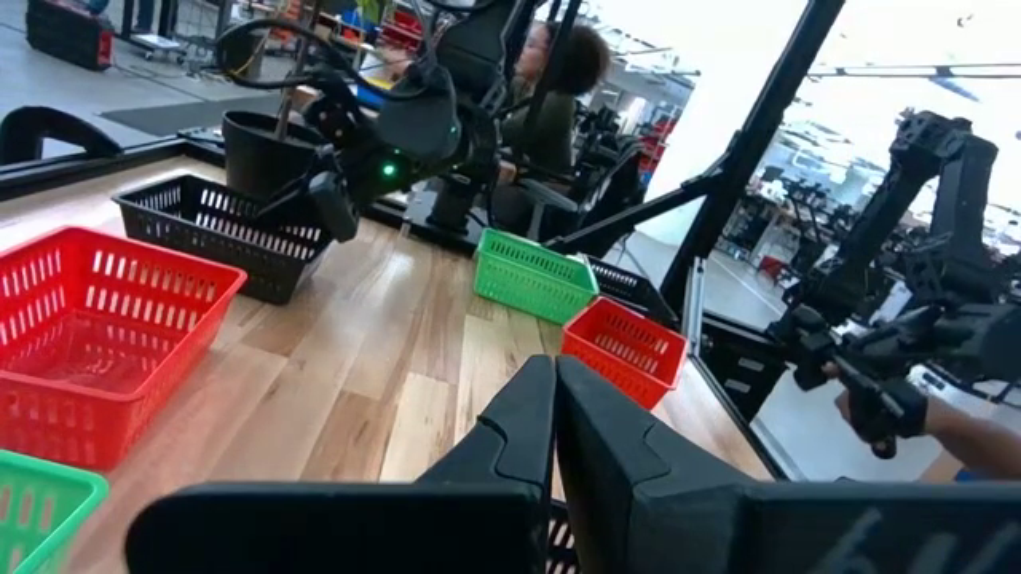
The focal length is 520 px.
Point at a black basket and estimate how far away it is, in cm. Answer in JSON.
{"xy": [214, 236], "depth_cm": 43.5}
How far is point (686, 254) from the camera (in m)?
0.819
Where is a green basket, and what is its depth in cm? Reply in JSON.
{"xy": [533, 279], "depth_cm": 63.2}
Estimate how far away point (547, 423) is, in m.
0.073
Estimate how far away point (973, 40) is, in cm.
369.1
